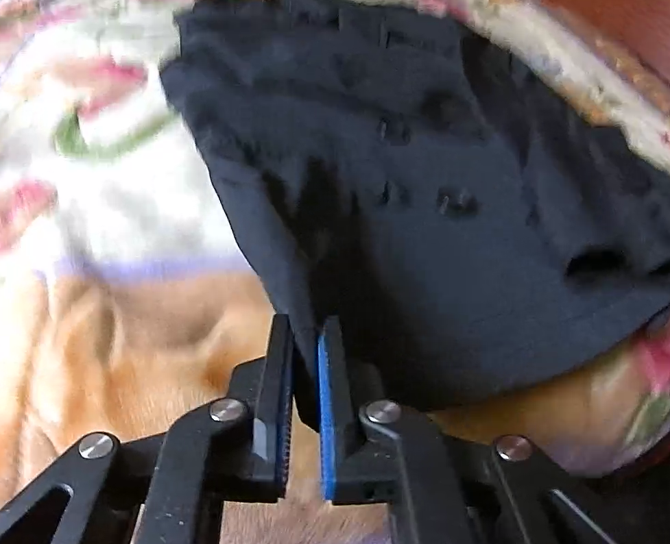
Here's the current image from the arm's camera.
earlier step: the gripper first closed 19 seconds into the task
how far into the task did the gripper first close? it first closed 19 seconds in.
how far behind the spot at pixel (x=199, y=223), depth-wise, is the spot at pixel (x=644, y=184)? The spot at pixel (x=644, y=184) is farther by 2.0 in.
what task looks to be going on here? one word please folding
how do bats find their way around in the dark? most bats use echolocation, making sounds and listening for the echoes.
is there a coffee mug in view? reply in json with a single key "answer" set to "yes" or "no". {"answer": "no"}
Find the real distance, not the image one, between the dark coat near (x=420, y=150) and the spot at pixel (x=112, y=201). 8.0 in or so.
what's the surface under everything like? it's a soft blanket or bedspread with a floral pattern and a tan area.
I need to know if the dark coat near (x=420, y=150) is closer than 20 in to the camera. True or false? true
